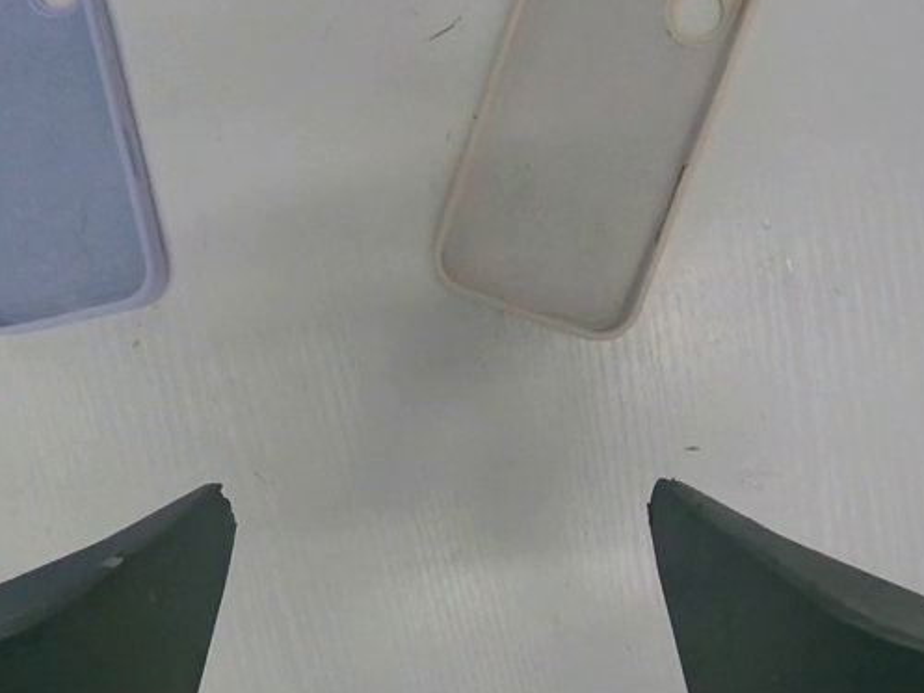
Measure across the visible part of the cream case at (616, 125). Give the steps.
Real size ≈ 7.4 cm
Edges: (490, 80), (693, 153)
Apparent size = √((693 - 490)² + (153 - 80)²) = 216 px
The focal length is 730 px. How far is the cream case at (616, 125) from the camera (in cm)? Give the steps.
Distance from the camera = focal length × real size / apparent size = 730 × 7.4 / 216 = 25.0 cm
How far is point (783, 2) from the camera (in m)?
0.243
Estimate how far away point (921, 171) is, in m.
0.248
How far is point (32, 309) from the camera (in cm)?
27.2
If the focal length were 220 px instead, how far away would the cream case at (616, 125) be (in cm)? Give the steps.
Distance from the camera = focal length × real size / apparent size = 220 × 7.4 / 216 = 7.5 cm
